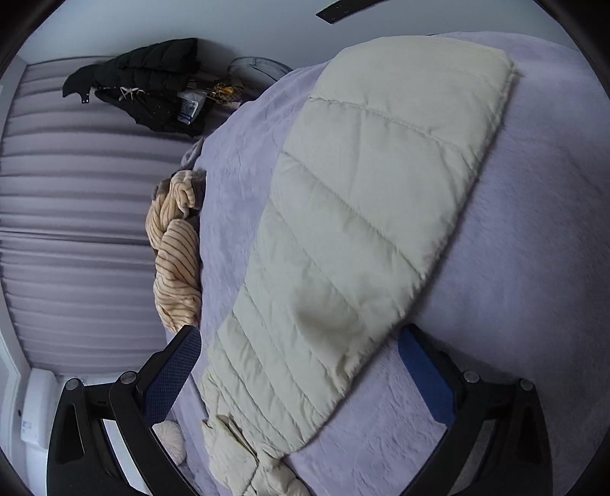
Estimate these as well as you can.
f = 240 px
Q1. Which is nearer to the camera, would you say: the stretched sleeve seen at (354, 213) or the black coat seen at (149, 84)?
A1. the stretched sleeve

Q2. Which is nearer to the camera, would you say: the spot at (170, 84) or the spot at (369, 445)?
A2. the spot at (369, 445)

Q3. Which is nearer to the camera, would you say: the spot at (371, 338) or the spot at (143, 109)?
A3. the spot at (371, 338)

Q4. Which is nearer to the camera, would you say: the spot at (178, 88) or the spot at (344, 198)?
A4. the spot at (344, 198)

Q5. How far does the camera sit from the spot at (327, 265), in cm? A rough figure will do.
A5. 14 cm

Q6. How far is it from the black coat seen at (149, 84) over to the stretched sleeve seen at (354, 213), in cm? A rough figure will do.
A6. 150 cm

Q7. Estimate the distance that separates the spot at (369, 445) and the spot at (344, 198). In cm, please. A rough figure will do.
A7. 16 cm

